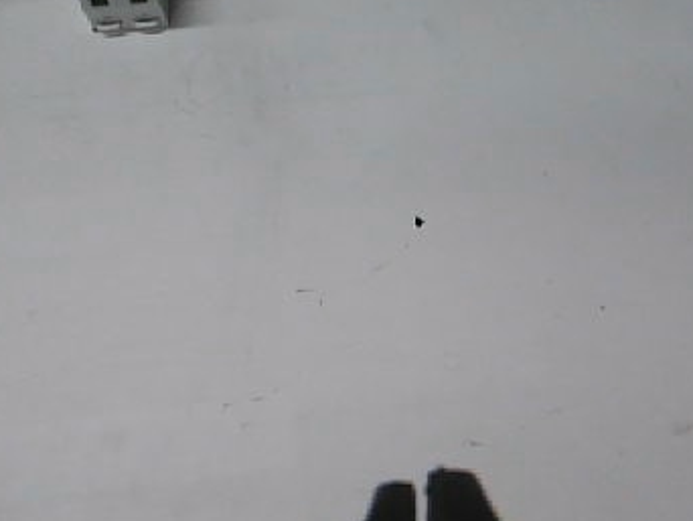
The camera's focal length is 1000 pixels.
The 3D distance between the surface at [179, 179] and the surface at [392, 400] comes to 5.5 inches.
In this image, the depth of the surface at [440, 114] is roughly 17.7 inches.
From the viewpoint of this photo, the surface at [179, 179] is 17.5 inches away.
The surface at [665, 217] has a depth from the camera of 16.3 inches.
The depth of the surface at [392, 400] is 15.1 inches.
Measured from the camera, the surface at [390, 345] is 15.5 inches away.
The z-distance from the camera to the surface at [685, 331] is 15.3 inches.
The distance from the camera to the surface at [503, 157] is 17.2 inches.
